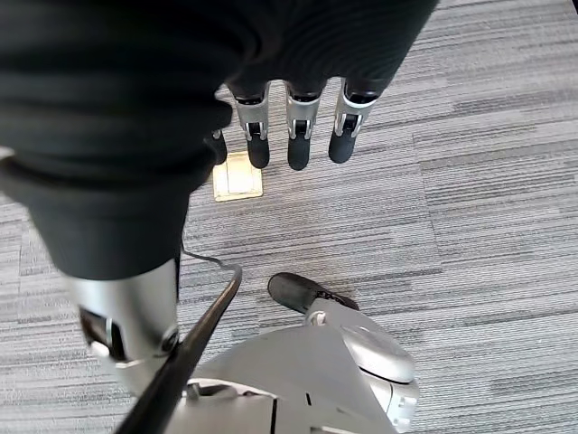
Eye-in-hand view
The range offset of pixel column 246, row 293 beyond pixel column 181, row 372 is 48.5 cm.
The range offset of pixel column 568, row 319 beyond pixel column 297, row 69 is 45.4 cm.
From the viewpoint of this photo, pixel column 492, row 345 is 54.2 cm away.
The depth of pixel column 559, row 99 is 56.1 cm.
The distance between the camera and pixel column 391, row 136 comes out to 57.6 cm.
The straight-line distance between pixel column 559, row 99 and pixel column 492, row 345 is 51.1 cm.
